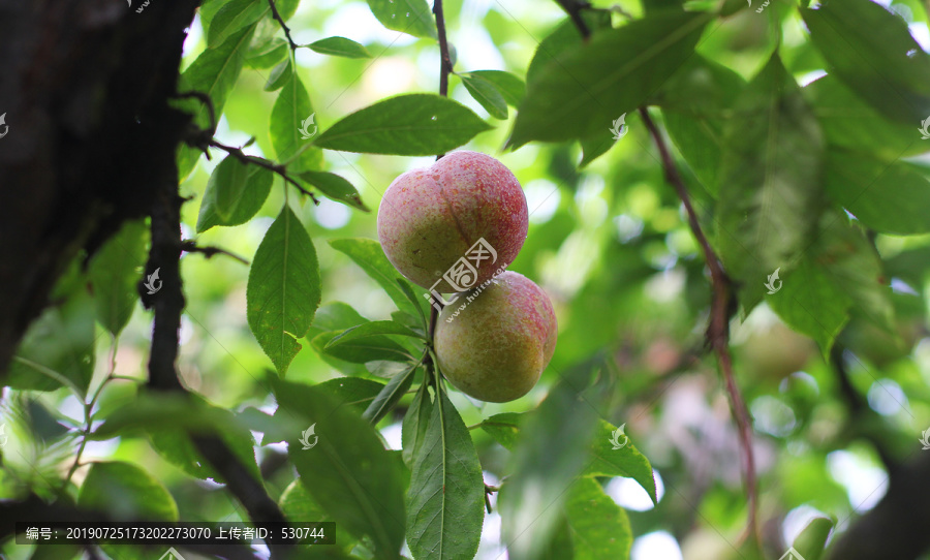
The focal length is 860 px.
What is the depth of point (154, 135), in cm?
23.2
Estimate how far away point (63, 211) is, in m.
0.215
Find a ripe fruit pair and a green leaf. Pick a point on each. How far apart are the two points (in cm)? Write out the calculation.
Ripe fruit pair: at (471, 254), depth: about 33.4 cm
Green leaf: at (769, 181), depth: about 26.1 cm
Offset across the image: about 9.2 cm
Depth offset = 33.4 - 26.1 = 7.3 cm
Distance = sqrt(offset across the image^2 + depth offset^2) = sqrt(9.2^2 + 7.3^2) = 11.7 cm
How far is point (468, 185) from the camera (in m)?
0.327
